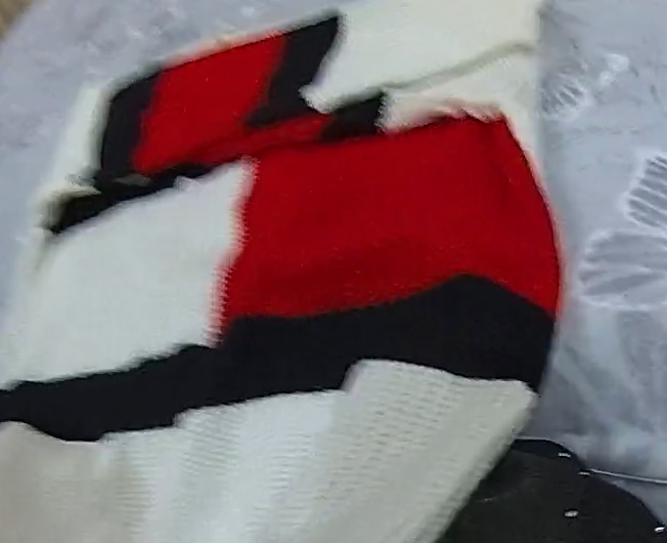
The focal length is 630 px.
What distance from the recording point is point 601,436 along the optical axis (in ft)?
0.759

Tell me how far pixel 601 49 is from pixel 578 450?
0.282 m

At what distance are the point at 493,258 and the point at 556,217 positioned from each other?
4.9 centimetres

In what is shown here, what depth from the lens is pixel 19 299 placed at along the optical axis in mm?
456

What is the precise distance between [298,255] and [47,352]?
19.1 cm

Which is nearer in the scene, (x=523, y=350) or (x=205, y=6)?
(x=523, y=350)

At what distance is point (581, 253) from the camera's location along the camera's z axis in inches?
11.35

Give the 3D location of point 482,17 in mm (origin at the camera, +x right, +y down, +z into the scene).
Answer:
(95, -179, 407)

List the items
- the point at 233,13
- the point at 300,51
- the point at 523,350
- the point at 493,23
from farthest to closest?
the point at 233,13
the point at 300,51
the point at 493,23
the point at 523,350

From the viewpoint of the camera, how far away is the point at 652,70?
0.354m

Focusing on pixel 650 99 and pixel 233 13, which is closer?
pixel 650 99

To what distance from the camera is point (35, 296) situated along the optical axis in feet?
1.468

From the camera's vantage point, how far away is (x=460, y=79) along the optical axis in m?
0.379

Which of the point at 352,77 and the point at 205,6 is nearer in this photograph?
the point at 352,77

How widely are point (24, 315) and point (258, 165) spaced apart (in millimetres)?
208

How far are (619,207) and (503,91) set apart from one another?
10.6 centimetres

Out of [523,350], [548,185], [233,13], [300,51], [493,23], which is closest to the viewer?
[523,350]

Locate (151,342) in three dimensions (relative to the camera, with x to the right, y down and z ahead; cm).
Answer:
(-10.4, 3.7, 35.3)

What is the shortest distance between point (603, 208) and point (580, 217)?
0.044 feet

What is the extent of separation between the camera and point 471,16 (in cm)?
41.3

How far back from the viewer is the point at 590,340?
0.842 feet

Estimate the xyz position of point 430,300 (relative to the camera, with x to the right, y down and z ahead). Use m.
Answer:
(0.043, 0.013, 0.283)

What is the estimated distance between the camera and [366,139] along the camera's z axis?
1.255ft
